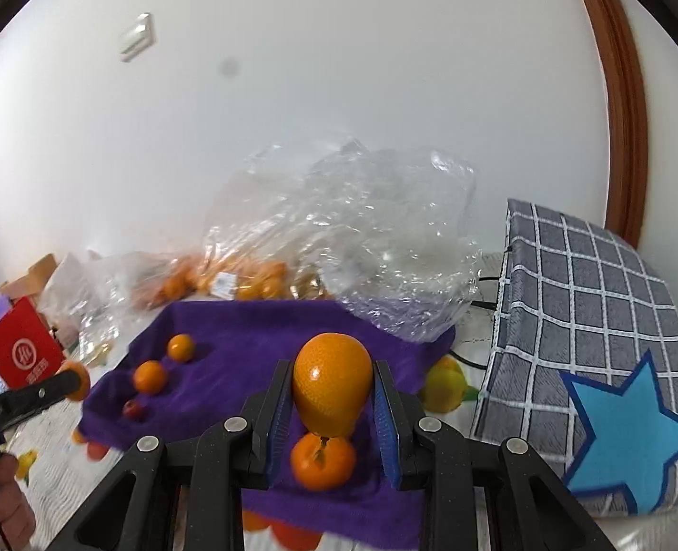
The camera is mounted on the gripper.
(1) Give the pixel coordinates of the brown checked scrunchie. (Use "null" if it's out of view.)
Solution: null
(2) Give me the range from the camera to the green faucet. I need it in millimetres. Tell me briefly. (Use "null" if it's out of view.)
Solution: null
